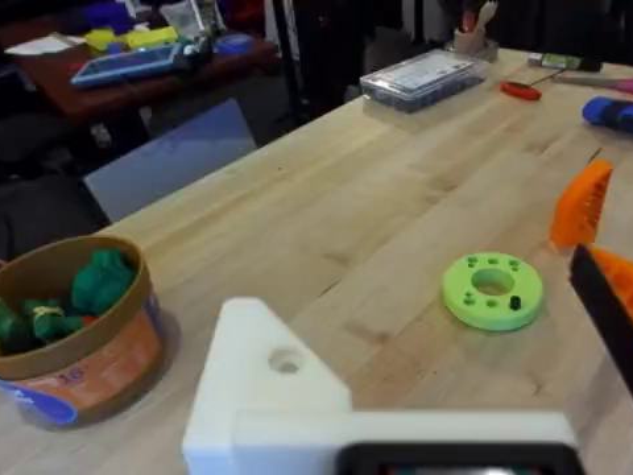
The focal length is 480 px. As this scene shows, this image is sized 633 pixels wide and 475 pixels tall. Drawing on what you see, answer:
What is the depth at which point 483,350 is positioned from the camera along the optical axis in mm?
393

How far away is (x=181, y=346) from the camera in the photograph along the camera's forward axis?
45.1 centimetres

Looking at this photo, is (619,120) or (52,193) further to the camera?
(52,193)

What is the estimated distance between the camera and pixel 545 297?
0.43m

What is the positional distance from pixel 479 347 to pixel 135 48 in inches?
65.51

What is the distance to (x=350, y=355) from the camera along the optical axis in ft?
1.35

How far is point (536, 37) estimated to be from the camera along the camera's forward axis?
1.38m

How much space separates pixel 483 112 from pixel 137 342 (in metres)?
0.62

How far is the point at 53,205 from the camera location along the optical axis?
5.117ft

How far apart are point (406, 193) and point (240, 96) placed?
300.7 cm

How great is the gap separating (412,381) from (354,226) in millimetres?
225

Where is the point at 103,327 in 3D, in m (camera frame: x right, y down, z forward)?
(-0.152, 0.065, 0.355)

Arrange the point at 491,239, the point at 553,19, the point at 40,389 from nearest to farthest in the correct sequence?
the point at 40,389 < the point at 491,239 < the point at 553,19

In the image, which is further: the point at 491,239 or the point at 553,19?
the point at 553,19

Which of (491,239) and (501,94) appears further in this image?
(501,94)

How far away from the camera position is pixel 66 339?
1.115 ft

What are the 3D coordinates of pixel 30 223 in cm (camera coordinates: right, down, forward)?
(-84.7, -4.1, 149.2)

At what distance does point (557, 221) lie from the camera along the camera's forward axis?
0.47 m

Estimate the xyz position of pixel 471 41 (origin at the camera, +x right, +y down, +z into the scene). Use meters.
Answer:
(0.295, -0.372, 0.899)

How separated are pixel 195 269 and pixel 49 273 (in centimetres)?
14.4

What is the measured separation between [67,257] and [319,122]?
48.3 centimetres

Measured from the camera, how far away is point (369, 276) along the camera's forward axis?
0.49 meters

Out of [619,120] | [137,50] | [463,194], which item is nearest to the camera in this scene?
[463,194]
